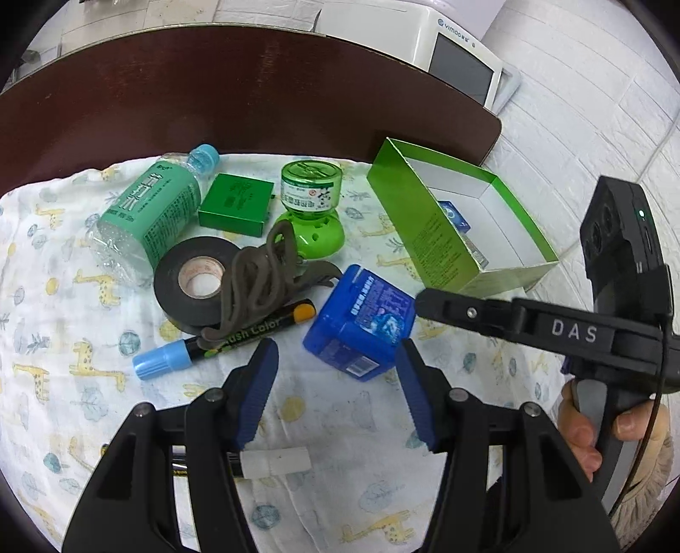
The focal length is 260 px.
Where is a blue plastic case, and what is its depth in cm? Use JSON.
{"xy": [366, 315], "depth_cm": 15.0}
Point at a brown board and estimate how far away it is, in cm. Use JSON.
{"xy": [232, 87], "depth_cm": 18.0}
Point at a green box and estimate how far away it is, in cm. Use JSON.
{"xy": [234, 204], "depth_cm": 20.7}
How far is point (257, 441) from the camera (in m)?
0.132
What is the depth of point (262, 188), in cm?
22.9
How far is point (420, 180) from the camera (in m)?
0.248
